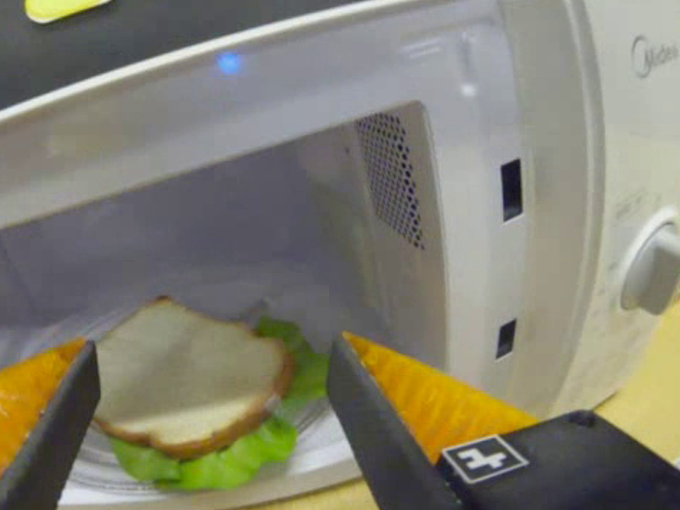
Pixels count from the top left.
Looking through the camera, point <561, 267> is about 166mm away.
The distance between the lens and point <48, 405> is 96mm.
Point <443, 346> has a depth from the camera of 200mm.
